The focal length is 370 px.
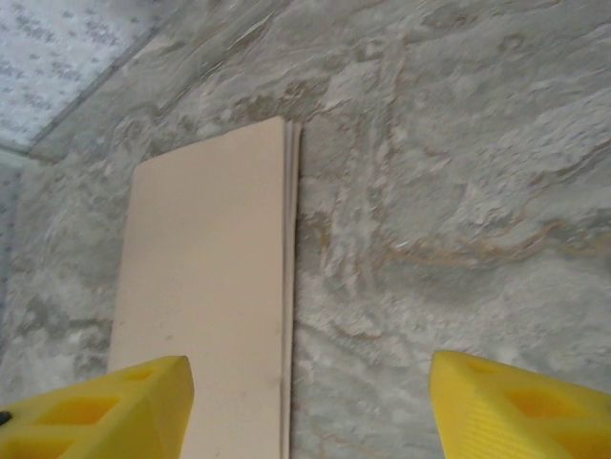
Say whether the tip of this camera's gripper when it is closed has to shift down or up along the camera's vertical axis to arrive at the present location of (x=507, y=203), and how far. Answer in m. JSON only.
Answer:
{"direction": "up", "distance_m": 0.051}

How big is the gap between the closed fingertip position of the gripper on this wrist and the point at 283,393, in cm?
21.5

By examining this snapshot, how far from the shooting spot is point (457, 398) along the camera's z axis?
0.258 feet

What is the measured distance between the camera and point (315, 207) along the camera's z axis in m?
0.30

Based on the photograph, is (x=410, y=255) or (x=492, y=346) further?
(x=410, y=255)

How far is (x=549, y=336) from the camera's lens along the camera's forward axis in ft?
0.64

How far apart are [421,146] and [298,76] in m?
0.14

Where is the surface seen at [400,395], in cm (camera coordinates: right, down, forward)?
(6.0, 10.5, 23.6)

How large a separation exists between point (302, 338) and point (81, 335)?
0.37 m

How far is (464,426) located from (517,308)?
155mm

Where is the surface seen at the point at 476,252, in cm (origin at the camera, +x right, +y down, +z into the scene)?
(10.2, 1.4, 22.4)

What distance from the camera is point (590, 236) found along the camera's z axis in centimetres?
19.2

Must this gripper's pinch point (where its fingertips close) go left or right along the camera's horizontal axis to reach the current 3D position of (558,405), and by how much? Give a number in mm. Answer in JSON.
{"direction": "right", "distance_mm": 46}

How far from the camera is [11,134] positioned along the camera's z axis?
75.7cm

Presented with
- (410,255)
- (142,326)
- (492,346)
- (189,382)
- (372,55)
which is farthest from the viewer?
(142,326)

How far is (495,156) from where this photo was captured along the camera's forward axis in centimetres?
22.7

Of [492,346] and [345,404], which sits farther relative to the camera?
[345,404]

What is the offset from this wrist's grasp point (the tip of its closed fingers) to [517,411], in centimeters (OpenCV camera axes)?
(3.5, -0.5, -3.1)

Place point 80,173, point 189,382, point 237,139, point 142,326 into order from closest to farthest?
point 189,382 < point 237,139 < point 142,326 < point 80,173

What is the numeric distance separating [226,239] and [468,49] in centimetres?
25.0

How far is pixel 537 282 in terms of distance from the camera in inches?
7.99

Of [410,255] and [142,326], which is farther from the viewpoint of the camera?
[142,326]

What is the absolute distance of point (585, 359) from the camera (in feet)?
0.61

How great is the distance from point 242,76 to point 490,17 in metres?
0.24

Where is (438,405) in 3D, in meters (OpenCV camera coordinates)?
(0.032, 0.042, 0.089)

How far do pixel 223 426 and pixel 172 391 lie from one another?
0.27 m

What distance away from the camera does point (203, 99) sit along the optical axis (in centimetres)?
42.2
